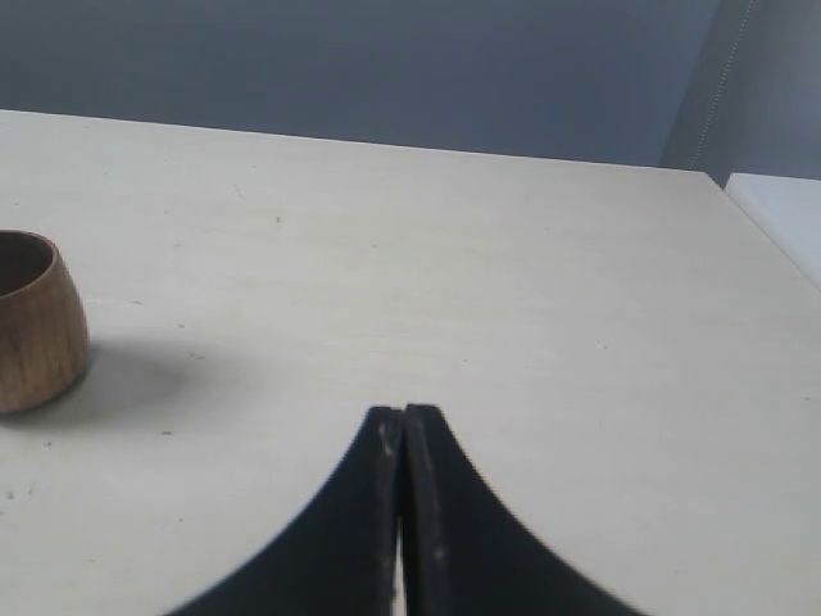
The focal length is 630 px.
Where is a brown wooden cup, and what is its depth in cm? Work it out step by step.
Position in the image: (44, 333)
Edge pixels: (44, 238), (44, 401)
Size in pixels = 401 - 238 = 163 px
True size ≈ 8.3 cm
Depth = focal length × true size / size in pixels = 630 × 8.3 / 163 = 32.1 cm
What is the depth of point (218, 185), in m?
0.56
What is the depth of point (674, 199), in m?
0.63
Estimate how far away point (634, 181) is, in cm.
65.7
